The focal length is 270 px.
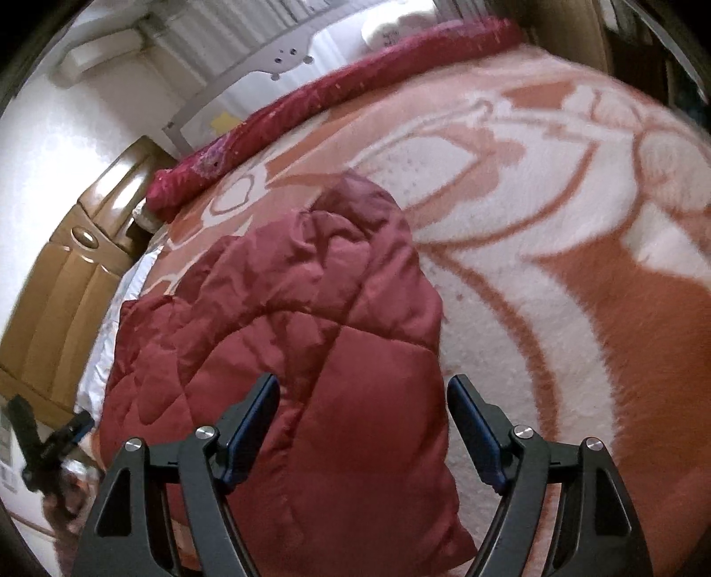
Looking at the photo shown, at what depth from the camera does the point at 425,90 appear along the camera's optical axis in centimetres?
52.5

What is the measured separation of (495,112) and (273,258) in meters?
0.455

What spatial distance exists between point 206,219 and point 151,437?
742 mm

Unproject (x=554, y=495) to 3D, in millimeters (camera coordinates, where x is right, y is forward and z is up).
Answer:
(118, 104, -117)

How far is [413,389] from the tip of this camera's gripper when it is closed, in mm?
25

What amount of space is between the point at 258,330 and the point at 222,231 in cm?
51.9

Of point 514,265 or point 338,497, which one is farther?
point 514,265

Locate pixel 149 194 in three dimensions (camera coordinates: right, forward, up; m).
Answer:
(-1.078, 1.000, 0.564)

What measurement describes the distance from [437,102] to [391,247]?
19.61 inches

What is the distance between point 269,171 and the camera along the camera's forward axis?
660 millimetres

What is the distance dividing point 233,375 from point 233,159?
1043 mm

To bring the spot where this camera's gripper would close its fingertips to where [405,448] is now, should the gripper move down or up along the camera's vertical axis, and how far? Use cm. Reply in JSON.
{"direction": "down", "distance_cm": 2.7}

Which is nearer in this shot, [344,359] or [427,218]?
[344,359]

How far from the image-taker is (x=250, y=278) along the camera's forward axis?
20.5 cm

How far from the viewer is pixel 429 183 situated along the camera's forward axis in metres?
0.324

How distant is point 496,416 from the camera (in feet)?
0.263

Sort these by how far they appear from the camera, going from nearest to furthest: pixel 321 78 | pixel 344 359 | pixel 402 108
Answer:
pixel 344 359, pixel 402 108, pixel 321 78

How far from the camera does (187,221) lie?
0.851 m

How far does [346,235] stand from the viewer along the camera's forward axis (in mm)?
199

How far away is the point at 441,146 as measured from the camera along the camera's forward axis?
35.9 centimetres

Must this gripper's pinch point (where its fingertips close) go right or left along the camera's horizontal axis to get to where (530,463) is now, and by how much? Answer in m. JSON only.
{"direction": "right", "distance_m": 0.046}

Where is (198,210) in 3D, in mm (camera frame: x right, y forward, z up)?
(-607, 849, 354)

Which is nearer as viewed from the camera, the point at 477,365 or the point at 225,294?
the point at 477,365

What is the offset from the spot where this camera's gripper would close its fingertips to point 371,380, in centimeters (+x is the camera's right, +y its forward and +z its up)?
(0.4, 0.4, -0.1)

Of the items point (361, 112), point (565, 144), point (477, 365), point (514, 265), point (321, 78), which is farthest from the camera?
point (321, 78)

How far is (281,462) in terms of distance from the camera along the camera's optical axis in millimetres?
126

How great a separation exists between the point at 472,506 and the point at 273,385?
0.145 m
